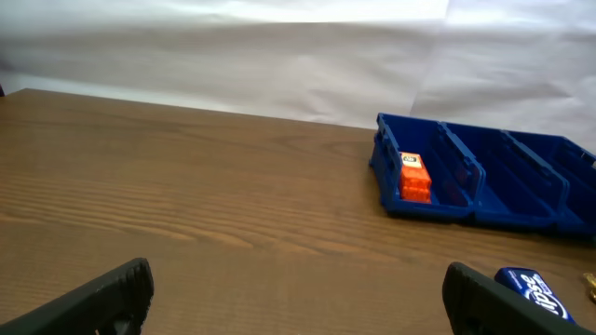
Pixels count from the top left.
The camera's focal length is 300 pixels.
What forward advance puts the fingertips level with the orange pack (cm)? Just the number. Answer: 28.6
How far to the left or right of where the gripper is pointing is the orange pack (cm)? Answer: 14.3 right
